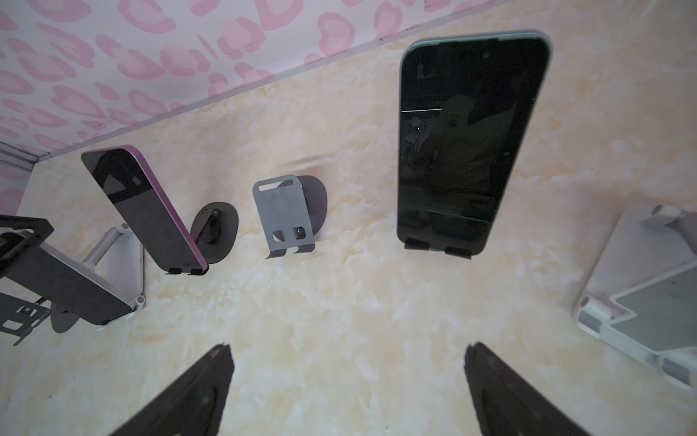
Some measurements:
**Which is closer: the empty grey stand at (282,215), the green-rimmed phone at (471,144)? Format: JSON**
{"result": "green-rimmed phone"}

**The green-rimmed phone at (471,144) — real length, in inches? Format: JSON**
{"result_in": 5.7}

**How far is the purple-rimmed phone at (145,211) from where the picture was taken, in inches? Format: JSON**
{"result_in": 10.1}

